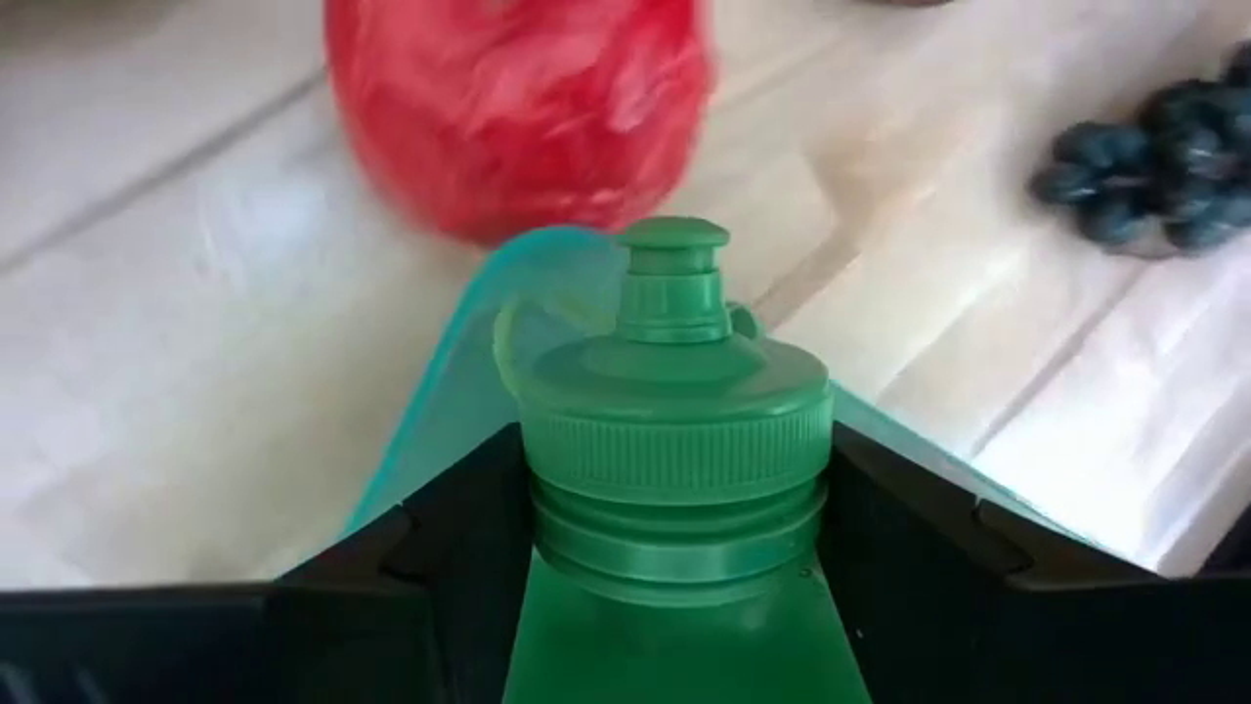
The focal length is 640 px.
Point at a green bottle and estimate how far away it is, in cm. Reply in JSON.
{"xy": [679, 613], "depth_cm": 8.3}
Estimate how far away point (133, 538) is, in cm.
14.7
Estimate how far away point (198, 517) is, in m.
0.151
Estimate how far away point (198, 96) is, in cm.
14.6
